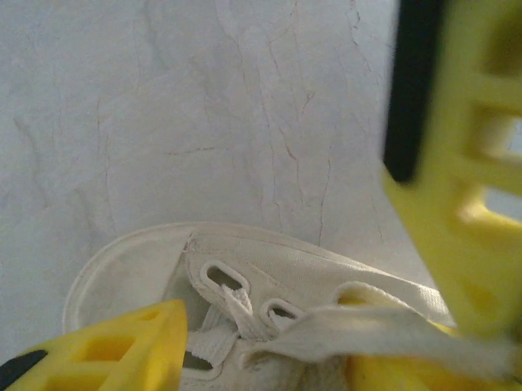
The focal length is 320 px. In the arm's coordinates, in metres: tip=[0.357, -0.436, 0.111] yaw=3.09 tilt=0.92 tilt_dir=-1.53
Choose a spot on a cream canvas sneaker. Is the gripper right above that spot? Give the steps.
Cream canvas sneaker: pixel (262, 291)
Going straight down, the gripper lands at: (268, 325)
Offset right in the picture ≈ -0.003 m
Offset up in the picture ≈ 0.015 m
Picture right, in the arm's axes = (cos(yaw), sin(yaw)) = (cos(3.09), sin(3.09)) = (-0.999, 0.052)
Picture up, in the arm's axes = (-sin(yaw), cos(yaw)) = (-0.052, -0.999)
Move = offset right * picture right + offset up * picture up = -0.003 * (-0.999, 0.052) + 0.015 * (-0.052, -0.999) = (0.002, -0.015) m
Target = tip + move = (0.357, -0.436) + (0.002, -0.015) = (0.359, -0.451) m
Length of the move = sqrt(0.002^2 + (-0.015)^2) = 0.015 m
Lined up (within 0.02 m)? 0.015 < 0.02, so yes
